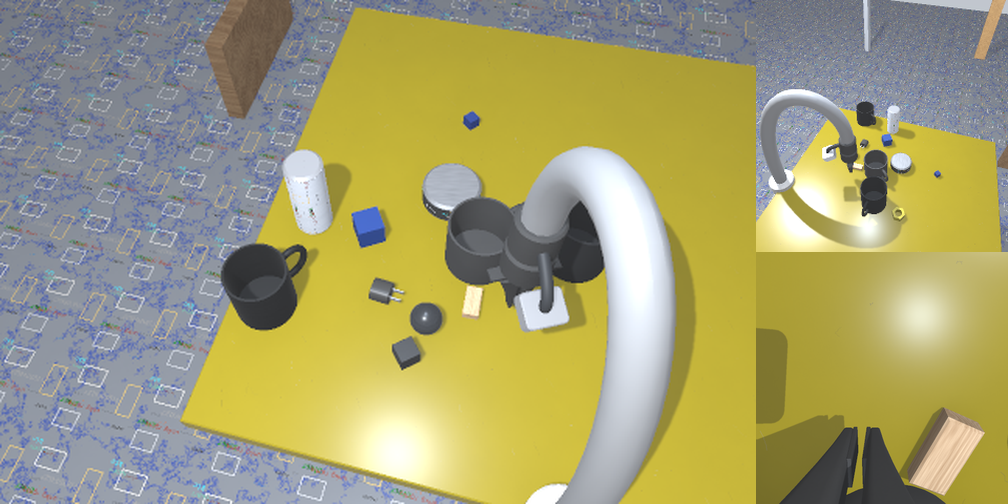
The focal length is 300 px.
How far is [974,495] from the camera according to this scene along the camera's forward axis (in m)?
0.176

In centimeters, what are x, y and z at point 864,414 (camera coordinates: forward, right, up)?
(15.8, -0.9, -1.9)

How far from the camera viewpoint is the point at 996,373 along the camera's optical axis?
0.152 meters

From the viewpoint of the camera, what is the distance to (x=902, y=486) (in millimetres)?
78

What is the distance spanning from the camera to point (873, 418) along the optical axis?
15.9 cm

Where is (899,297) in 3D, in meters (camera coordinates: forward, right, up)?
(0.140, 0.008, 0.037)

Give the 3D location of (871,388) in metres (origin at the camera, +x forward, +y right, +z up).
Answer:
(0.154, -0.005, -0.005)

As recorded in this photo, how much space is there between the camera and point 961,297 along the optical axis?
0.140m

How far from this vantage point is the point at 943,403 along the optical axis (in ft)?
0.514

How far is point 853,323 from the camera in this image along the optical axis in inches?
5.64

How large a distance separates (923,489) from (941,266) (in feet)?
0.398

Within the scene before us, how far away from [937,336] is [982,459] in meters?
0.077

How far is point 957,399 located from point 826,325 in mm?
76

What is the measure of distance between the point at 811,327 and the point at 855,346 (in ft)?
0.072

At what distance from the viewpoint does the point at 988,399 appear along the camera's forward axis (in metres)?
0.156

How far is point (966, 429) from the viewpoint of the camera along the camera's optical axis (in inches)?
5.75
